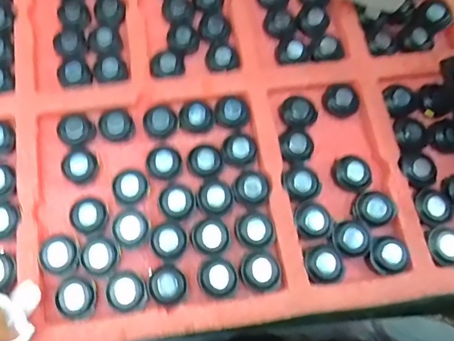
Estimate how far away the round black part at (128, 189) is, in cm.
30.6
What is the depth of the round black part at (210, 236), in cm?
29.4
